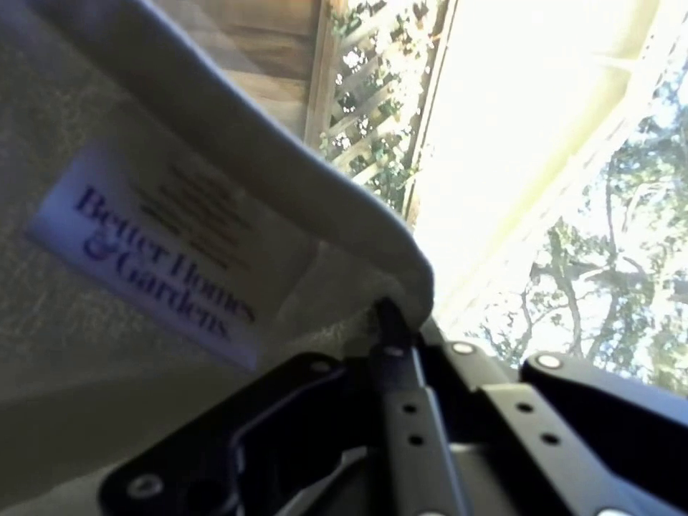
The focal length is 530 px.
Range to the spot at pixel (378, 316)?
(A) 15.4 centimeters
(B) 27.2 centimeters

A

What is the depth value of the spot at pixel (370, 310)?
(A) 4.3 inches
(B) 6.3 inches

B

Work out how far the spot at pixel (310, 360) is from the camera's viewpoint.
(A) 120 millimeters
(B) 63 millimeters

A

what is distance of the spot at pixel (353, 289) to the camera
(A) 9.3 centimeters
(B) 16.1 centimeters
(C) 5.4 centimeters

B

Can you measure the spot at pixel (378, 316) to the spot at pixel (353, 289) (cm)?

1.2 centimeters

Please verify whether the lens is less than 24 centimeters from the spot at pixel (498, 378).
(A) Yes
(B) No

A

